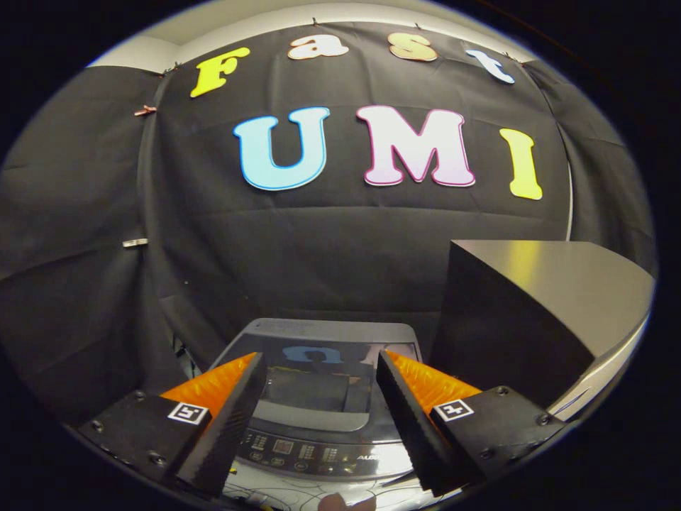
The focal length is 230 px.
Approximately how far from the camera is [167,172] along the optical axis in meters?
0.420

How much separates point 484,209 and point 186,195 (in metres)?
0.642

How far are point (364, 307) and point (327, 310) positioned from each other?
0.249 ft

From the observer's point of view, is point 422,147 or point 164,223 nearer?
point 422,147

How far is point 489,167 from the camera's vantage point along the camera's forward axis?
38.3 cm

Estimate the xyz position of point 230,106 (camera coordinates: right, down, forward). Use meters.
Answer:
(-0.244, -0.406, 0.386)

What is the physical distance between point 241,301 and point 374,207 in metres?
0.355

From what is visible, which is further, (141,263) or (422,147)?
(141,263)

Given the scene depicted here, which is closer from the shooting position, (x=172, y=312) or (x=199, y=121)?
(x=199, y=121)

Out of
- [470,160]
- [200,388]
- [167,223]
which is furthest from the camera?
[167,223]

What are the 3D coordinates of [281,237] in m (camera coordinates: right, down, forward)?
(-0.113, -0.041, 0.436)

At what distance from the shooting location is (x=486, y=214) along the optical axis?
0.403 m

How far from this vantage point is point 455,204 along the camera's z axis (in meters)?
0.407

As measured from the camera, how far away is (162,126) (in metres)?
0.397

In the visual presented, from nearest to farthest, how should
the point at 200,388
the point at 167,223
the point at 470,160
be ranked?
the point at 200,388
the point at 470,160
the point at 167,223

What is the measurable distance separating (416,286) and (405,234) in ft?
0.385

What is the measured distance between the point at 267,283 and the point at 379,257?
9.03 inches

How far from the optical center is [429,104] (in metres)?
0.367

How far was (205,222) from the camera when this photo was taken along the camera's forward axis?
0.437m

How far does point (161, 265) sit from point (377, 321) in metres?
0.541

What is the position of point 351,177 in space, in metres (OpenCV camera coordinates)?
(0.022, -0.166, 0.411)

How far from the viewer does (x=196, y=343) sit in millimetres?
490

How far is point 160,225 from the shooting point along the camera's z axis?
0.442 metres
